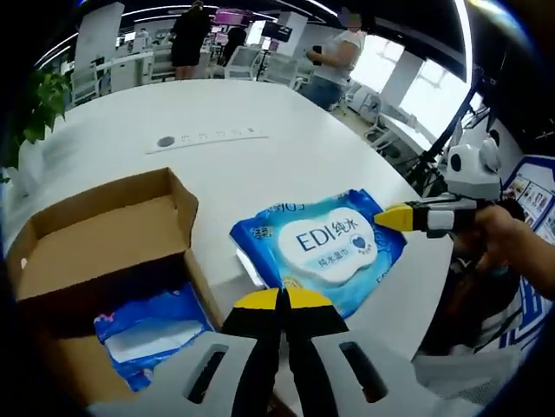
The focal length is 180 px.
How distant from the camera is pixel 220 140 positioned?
371 millimetres

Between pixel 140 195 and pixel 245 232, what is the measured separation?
0.612 ft

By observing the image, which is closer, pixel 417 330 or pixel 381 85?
pixel 417 330

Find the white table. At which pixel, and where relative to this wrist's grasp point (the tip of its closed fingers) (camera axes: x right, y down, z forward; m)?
(260, 165), offset (-0.044, -0.132, 0.230)

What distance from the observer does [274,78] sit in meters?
2.39

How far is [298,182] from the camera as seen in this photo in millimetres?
353

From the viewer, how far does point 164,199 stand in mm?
214

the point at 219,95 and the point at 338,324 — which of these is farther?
the point at 219,95

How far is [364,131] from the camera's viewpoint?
3.40 metres

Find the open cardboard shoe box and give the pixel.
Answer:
(104,261)

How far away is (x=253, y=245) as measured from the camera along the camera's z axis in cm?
13.5

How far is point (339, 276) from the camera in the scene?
0.14 meters

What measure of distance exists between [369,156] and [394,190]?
0.532 feet

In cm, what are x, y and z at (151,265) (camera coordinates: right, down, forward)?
(-10.0, 4.4, 10.7)

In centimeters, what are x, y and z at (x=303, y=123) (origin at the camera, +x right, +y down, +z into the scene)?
(6.3, -27.6, 56.5)

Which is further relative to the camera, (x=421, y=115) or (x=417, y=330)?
(x=421, y=115)

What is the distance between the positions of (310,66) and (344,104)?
145.7 centimetres

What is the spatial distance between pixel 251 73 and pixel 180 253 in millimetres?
2764

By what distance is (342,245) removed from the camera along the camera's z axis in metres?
0.16
